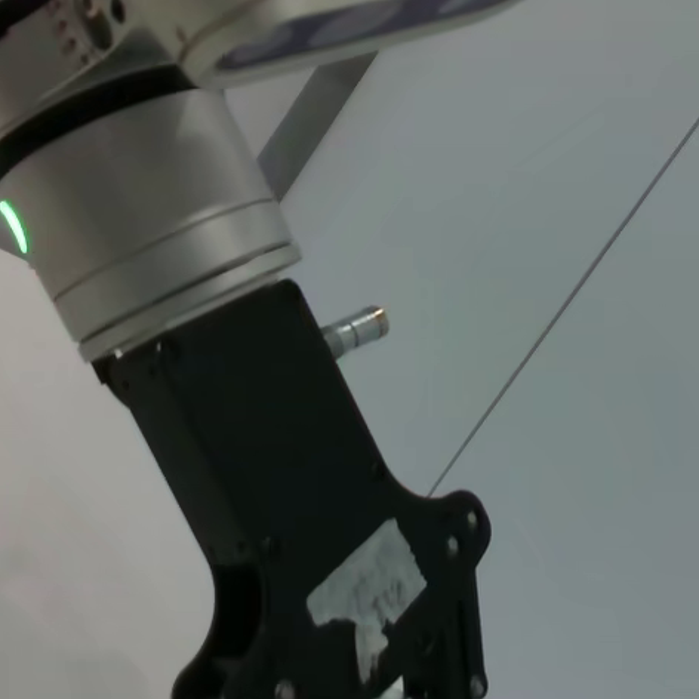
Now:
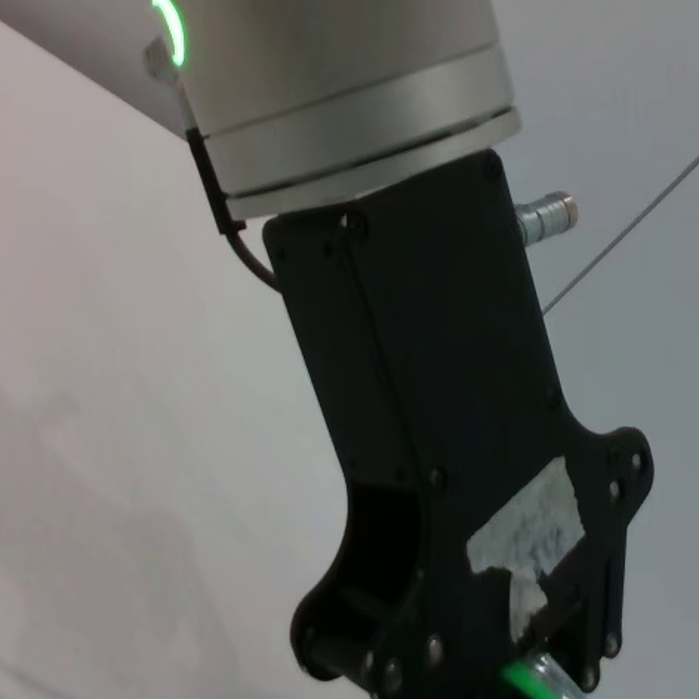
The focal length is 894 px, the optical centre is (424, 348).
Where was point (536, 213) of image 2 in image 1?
[350, 326]
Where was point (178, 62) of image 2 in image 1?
[24, 251]
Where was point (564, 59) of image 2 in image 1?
[464, 207]
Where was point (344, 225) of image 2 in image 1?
[159, 350]
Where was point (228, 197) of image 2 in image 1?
[79, 345]
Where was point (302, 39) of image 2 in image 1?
[104, 214]
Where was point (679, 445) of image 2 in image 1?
[615, 538]
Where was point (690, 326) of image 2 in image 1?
[608, 425]
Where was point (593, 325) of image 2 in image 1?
[523, 438]
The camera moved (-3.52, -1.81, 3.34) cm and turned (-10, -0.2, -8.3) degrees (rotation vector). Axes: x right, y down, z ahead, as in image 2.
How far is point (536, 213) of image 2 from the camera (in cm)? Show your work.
Same point in image 1: (350, 326)
Lens distortion: small
Corrected for the turn = (350, 326) rotated by (10, 0.2, 8.3) degrees = (367, 158)
Shift in x = 367 − 536 = -169 px
Pixels from centre = 367 − 424 = -57 px
Depth = (focal length × move right − pixels from centre × move ahead) ÷ shift = (894 × (-3.52) − (-57) × 3.34) ÷ (-169) = (-3146.88 − (-190.38)) ÷ (-169) = -2956.5 ÷ (-169) = 17.5 cm
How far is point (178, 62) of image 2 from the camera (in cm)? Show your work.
Same point in image 1: (24, 251)
Lens distortion: small
Corrected for the turn = (24, 251) rotated by (10, 0.2, 8.3) degrees = (42, 29)
Shift in x = 42 − 178 = -136 px
Pixels from centre = 42 − 424 = -382 px
Depth = (focal length × move right − pixels from centre × move ahead) ÷ shift = (894 × (-3.52) − (-382) × 3.34) ÷ (-136) = (-3146.88 − (-1275.88)) ÷ (-136) = -1871 ÷ (-136) = 13.8 cm
